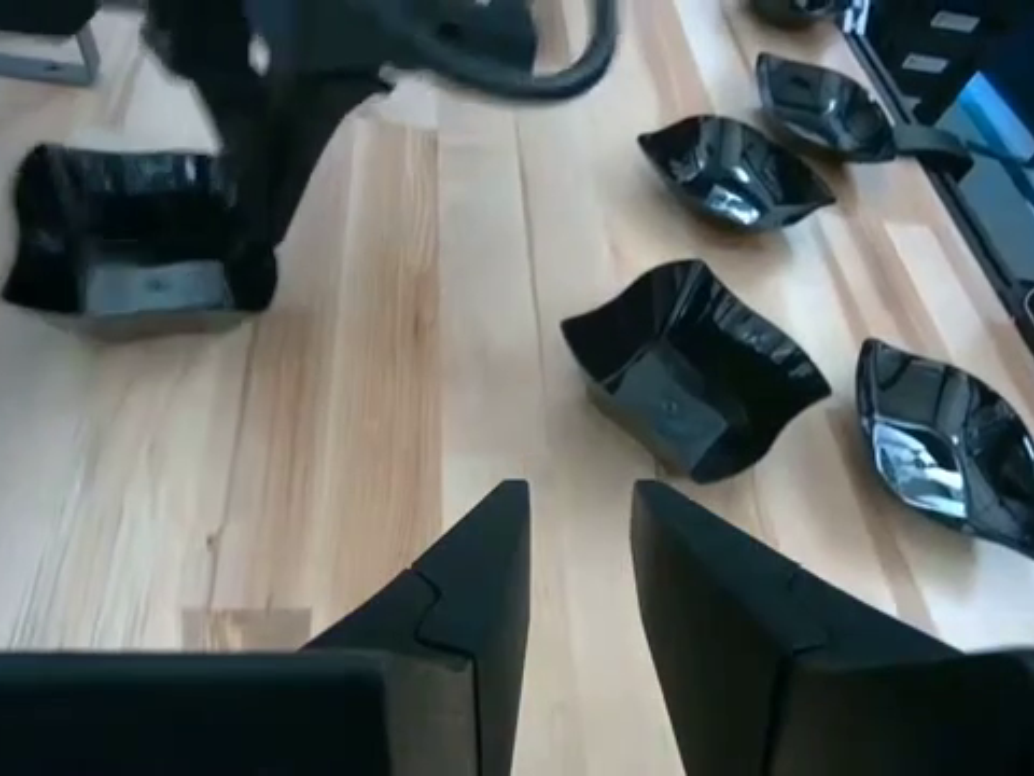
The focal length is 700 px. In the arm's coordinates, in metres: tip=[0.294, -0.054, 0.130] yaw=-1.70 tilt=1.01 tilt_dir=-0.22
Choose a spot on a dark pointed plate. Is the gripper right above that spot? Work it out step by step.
Dark pointed plate: at (701, 378)
Where the gripper would land: (493, 721)
Offset right in the image ≈ 0.086 m
Offset up in the image ≈ 0.142 m
Image right, in the arm's axes = (cos(yaw), sin(yaw)) = (cos(-1.70), sin(-1.70)) = (-0.129, -0.992)
Image up, in the arm's axes = (-sin(yaw), cos(yaw)) = (0.992, -0.129)
Move = offset right × image right + offset up × image up = 0.086 × (-0.129, -0.992) + 0.142 × (0.992, -0.129) = (0.130, -0.104) m
Target = tip + move = (0.294, -0.054) + (0.130, -0.104) = (0.424, -0.158) m
Length of the move = √(0.130² + (-0.104)²) = 0.166 m
Lined up (within 0.02 m)? 0.166 ≥ 0.02, so no
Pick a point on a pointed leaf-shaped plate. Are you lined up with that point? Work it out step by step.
Pointed leaf-shaped plate: at (735, 175)
Where the gripper would land: (493, 721)
Offset right in the image ≈ 0.117 m
Offset up in the image ≈ 0.264 m
Image right, in the arm's axes = (cos(yaw), sin(yaw)) = (cos(-1.70), sin(-1.70)) = (-0.129, -0.992)
Image up, in the arm's axes = (-sin(yaw), cos(yaw)) = (0.992, -0.129)
Move = offset right × image right + offset up × image up = 0.117 × (-0.129, -0.992) + 0.264 × (0.992, -0.129) = (0.247, -0.150) m
Target = tip + move = (0.294, -0.054) + (0.247, -0.150) = (0.541, -0.204) m
Length of the move = √(0.247² + (-0.150)²) = 0.289 m
Lined up (within 0.02 m)? 0.289 ≥ 0.02, so no
